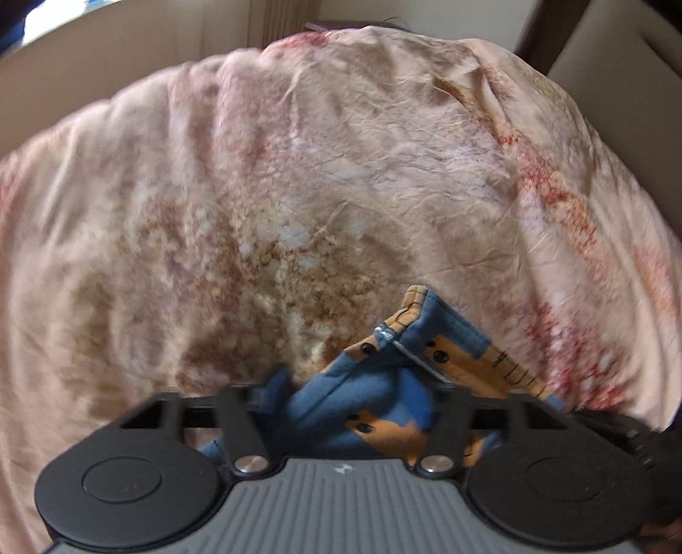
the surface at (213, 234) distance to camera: 16 cm
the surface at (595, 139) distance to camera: 39 cm
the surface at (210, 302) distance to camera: 15 cm
